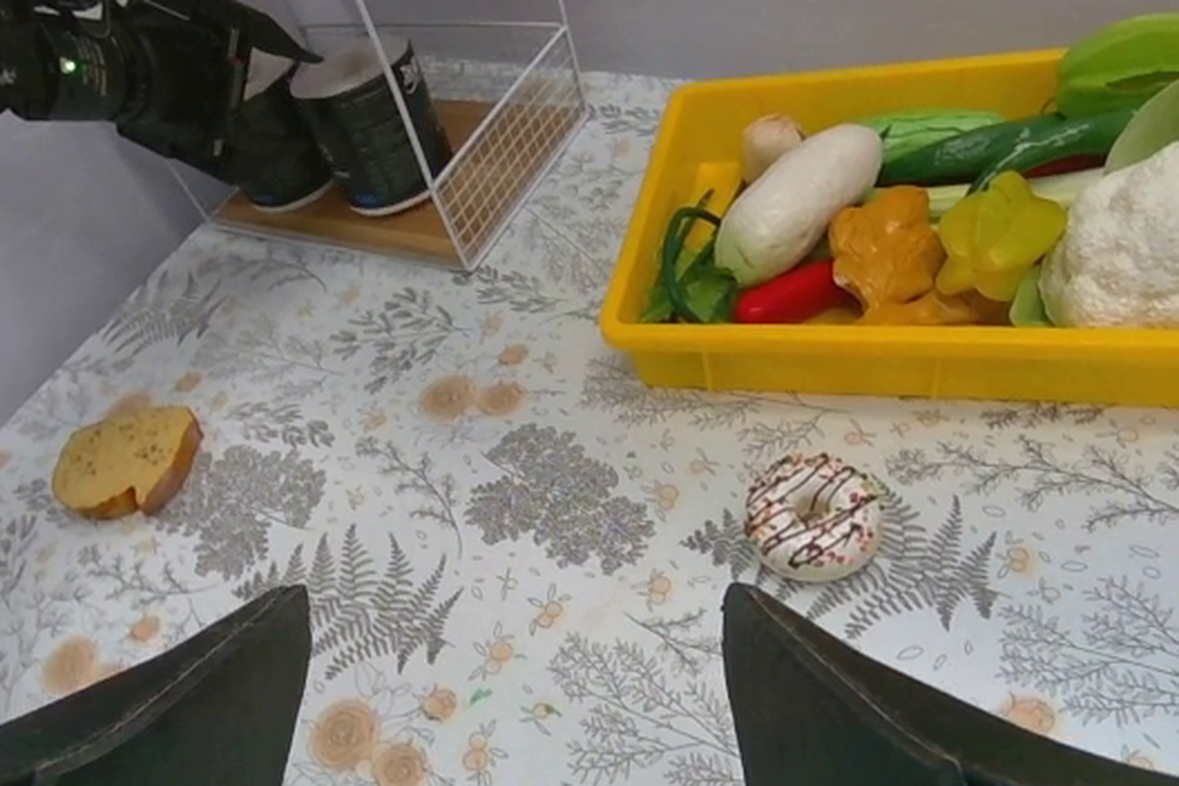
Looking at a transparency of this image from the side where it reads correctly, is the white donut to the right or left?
Right.
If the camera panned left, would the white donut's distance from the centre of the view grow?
Yes.
